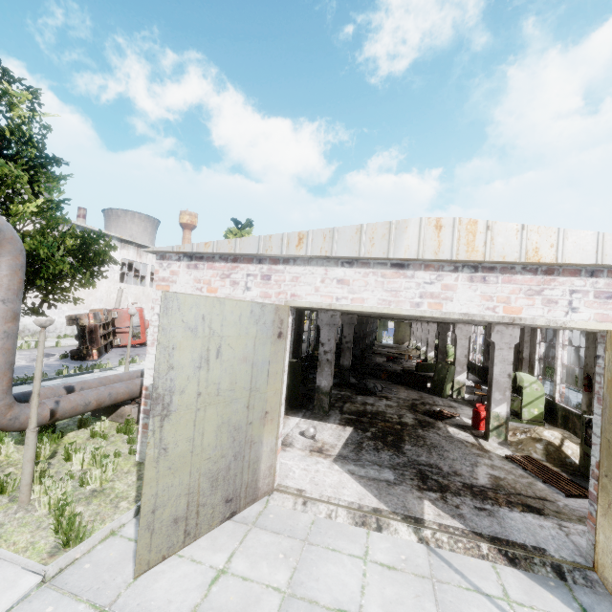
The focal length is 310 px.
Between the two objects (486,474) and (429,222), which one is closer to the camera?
(429,222)

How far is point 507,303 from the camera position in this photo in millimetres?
5410

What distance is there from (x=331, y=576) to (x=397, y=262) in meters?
5.23

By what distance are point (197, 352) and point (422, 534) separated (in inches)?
201

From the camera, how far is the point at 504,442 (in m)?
10.0

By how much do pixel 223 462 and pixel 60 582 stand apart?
239 centimetres

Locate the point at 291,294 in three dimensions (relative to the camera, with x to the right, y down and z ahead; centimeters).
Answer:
(-31, -25, 648)

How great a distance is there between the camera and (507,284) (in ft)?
17.8

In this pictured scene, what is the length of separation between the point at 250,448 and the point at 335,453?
3.50 meters

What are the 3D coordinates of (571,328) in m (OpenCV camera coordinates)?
(8.50, 0.72, 9.80)

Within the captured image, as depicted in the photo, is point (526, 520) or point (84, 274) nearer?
point (526, 520)

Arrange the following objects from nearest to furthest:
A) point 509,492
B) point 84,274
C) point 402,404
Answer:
point 509,492
point 84,274
point 402,404

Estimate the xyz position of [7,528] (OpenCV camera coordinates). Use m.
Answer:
(-4.78, 3.56, 4.90)

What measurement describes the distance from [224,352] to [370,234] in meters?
3.45

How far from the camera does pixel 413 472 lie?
25.1 ft

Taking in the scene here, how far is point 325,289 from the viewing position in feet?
20.6

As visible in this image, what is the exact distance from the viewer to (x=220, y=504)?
17.0 ft

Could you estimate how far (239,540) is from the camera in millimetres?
5051

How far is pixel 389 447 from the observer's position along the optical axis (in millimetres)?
9094

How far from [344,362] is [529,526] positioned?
38.8 ft

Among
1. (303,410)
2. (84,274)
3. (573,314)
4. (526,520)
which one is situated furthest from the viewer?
(303,410)

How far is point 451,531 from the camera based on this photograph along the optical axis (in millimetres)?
5582
